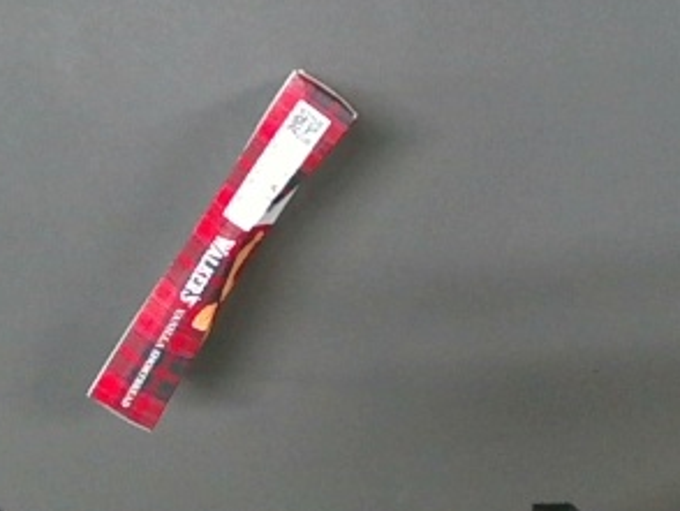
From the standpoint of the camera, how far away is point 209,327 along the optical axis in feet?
1.704

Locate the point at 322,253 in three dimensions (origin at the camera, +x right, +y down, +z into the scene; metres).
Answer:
(-0.011, -0.002, 0.569)

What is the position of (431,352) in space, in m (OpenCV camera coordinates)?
(0.059, 0.062, 0.583)

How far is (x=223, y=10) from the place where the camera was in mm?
538

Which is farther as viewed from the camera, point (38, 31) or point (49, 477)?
point (49, 477)

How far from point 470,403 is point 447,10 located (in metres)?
0.251

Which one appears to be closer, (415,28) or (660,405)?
(415,28)

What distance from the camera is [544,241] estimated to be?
0.571 meters

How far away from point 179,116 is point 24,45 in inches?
4.06

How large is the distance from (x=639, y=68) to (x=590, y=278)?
135 millimetres

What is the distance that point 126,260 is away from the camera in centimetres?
56.6

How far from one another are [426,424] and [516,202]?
15.6 cm

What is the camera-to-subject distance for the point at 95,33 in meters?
0.539

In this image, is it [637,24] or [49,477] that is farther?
[49,477]

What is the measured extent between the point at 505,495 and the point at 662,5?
33.1cm

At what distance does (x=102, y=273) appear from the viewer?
567 millimetres

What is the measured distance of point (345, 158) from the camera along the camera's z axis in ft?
1.834

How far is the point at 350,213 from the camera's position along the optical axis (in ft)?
1.852

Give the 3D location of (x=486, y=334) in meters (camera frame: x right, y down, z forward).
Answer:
(0.094, 0.050, 0.581)

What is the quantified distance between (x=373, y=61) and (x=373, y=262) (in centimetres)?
12.6

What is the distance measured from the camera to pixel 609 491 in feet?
1.994
